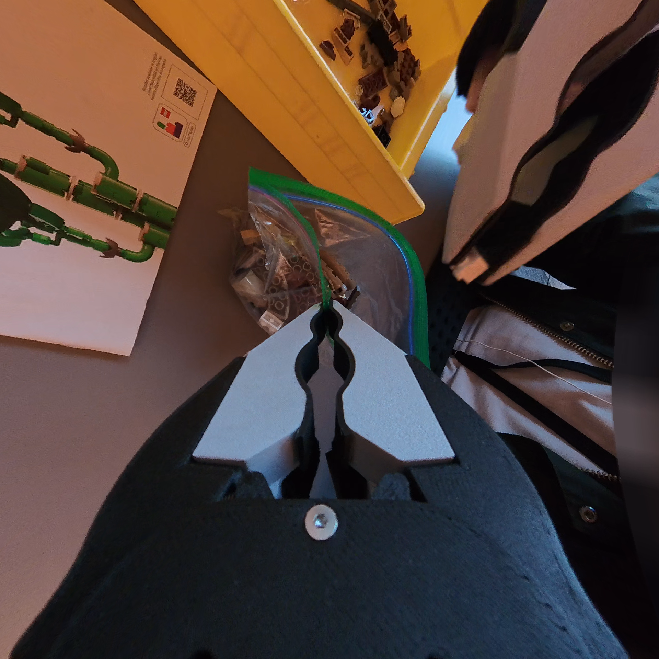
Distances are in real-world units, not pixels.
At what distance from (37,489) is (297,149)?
287mm

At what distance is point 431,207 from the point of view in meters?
0.344

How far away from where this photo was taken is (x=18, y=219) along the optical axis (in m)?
0.151

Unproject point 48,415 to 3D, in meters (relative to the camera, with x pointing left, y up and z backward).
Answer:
(0.174, -0.054, -0.172)

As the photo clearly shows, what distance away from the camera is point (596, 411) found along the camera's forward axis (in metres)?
0.269

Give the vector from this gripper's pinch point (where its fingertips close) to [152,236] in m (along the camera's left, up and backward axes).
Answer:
(0.119, 0.049, -0.034)

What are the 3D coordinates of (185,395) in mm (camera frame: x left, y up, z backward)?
(112, -52, -215)

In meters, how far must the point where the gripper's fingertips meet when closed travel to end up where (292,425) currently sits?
0.090

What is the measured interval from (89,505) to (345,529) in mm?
237

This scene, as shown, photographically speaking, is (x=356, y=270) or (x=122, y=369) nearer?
(x=356, y=270)

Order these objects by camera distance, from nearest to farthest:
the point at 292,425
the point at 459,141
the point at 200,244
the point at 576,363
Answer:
the point at 292,425 → the point at 459,141 → the point at 200,244 → the point at 576,363

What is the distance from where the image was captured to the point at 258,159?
0.218m

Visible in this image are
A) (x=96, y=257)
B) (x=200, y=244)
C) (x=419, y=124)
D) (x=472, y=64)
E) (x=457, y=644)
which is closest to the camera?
(x=457, y=644)

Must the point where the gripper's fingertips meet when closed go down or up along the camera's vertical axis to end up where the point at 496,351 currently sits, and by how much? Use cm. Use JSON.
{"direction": "down", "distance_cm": 4.3}

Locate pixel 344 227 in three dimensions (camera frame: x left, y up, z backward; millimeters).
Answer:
(-7, 49, -133)

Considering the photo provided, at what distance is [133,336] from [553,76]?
24.3 centimetres

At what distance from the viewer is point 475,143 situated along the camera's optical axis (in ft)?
0.321

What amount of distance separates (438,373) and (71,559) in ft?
1.272

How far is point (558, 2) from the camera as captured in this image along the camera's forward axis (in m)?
0.080

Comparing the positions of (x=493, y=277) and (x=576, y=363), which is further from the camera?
(x=576, y=363)

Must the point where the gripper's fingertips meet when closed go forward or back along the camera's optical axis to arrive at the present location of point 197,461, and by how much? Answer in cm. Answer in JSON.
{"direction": "back", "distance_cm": 8.8}

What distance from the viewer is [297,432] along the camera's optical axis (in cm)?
7.0

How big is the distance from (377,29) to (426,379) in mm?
321

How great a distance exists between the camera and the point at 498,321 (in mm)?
377

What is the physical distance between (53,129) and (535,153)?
0.237 metres

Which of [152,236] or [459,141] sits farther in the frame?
[152,236]

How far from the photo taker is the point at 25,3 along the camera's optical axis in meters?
0.141
